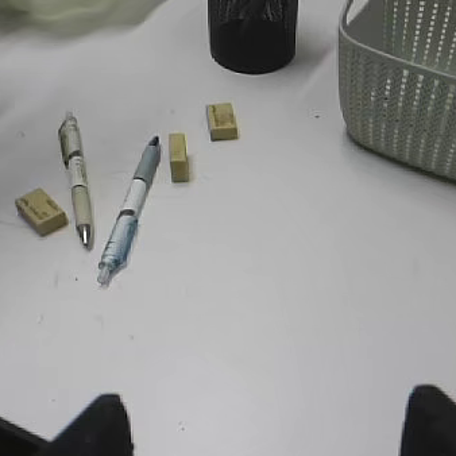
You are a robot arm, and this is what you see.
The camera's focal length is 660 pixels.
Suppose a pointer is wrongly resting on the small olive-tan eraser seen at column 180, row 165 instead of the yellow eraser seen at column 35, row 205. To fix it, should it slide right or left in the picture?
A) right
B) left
B
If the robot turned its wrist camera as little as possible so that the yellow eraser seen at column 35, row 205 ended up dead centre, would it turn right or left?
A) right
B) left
B
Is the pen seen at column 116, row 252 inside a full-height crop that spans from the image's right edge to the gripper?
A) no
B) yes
A
